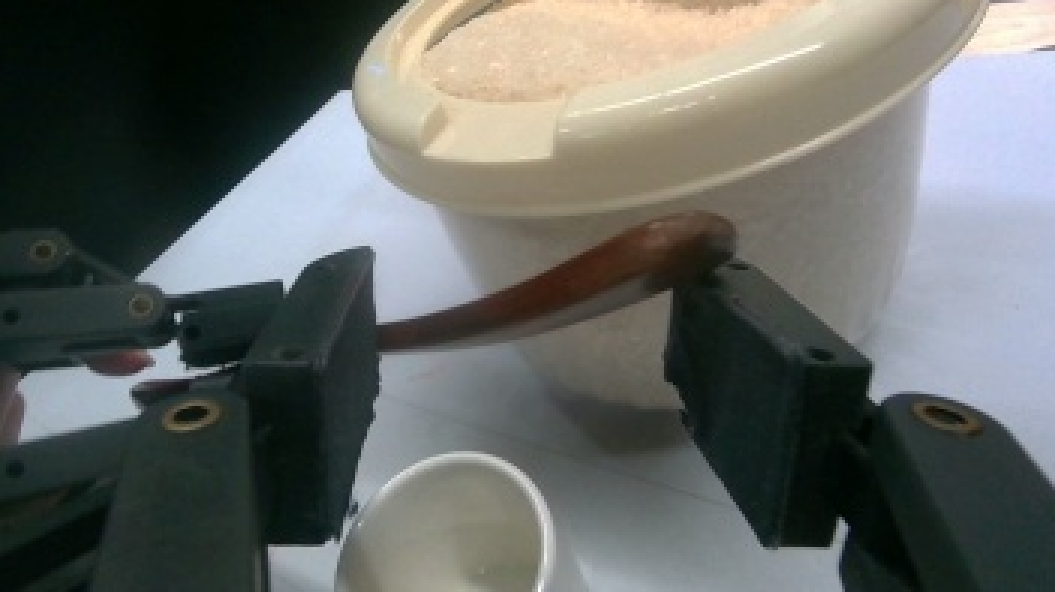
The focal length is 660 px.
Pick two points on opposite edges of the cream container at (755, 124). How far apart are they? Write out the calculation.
Real size ≈ 16.7 cm
Edge pixels: (362, 120), (924, 120)
Size in the image = 924 - 362 = 562 px
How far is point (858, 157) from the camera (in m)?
0.17
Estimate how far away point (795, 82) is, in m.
0.15
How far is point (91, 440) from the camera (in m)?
0.11
